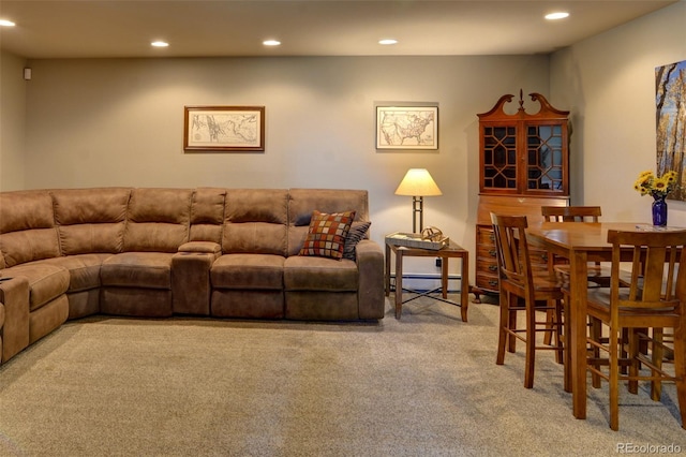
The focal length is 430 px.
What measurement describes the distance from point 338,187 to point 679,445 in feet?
11.3

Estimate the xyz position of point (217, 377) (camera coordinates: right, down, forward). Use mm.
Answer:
(-755, 890, 2551)

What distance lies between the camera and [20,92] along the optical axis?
464 cm

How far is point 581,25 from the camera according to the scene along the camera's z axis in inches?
138

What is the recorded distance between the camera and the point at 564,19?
339 cm

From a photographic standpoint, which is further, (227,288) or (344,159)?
(344,159)

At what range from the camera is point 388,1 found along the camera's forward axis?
301 cm

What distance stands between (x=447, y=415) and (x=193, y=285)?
232 cm

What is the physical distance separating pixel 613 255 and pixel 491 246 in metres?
2.12

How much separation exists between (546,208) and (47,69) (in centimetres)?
528

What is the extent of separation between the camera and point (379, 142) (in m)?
4.55

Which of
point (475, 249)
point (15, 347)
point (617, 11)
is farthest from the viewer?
point (475, 249)

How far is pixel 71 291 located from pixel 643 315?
3906 mm

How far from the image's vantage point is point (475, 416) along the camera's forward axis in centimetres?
212

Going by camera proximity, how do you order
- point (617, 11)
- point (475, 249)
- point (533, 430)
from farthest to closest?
point (475, 249) > point (617, 11) > point (533, 430)

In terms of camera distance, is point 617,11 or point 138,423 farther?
point 617,11

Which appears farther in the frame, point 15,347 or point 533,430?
point 15,347

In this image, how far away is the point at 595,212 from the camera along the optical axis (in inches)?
125

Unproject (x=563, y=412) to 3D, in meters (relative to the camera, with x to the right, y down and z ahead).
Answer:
(1.12, 0.94, 2.16)

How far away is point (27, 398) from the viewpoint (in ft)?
7.45

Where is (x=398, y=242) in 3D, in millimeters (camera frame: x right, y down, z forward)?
(495, 130, 3816)

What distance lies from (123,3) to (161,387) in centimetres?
270

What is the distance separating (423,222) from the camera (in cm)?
461
